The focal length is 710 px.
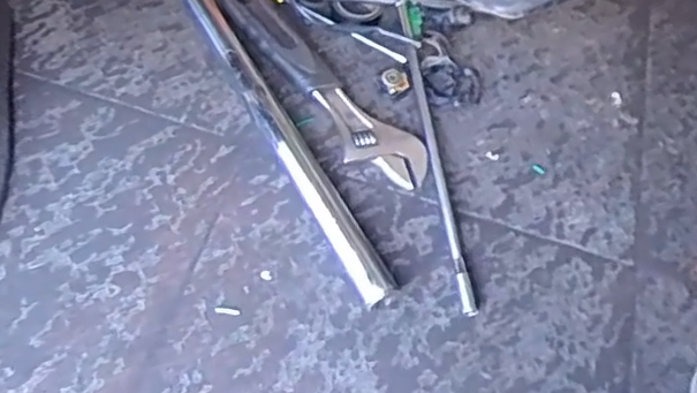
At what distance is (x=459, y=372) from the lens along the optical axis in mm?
481

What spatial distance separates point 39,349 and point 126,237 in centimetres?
9.3

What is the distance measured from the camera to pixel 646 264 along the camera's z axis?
543mm

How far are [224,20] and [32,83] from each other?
16.7cm

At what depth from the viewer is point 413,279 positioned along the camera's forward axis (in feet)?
1.679

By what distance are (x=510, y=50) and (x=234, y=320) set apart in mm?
351

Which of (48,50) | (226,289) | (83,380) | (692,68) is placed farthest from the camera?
(692,68)

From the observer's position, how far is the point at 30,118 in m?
0.538

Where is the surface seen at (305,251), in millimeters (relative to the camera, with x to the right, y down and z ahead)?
(-31, 39, 512)

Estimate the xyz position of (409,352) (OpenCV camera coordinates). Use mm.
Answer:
(39, 102, 483)

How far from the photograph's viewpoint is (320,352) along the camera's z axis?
47.5 centimetres

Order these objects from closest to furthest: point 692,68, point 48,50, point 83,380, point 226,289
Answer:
point 83,380, point 226,289, point 48,50, point 692,68

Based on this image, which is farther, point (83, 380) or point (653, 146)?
point (653, 146)

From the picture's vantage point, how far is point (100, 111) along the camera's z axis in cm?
55.3

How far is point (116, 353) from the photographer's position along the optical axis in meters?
0.455

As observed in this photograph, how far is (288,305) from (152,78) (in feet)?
0.752

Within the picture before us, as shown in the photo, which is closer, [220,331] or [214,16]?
[220,331]

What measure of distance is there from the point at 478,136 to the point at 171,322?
286 mm

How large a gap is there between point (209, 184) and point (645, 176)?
1.133 ft

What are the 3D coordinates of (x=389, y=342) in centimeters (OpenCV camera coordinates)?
(2.7, 9.7, 48.5)

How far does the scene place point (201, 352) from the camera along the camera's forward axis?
1.519ft

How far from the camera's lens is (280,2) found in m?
0.631

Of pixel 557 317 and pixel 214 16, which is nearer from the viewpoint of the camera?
pixel 557 317
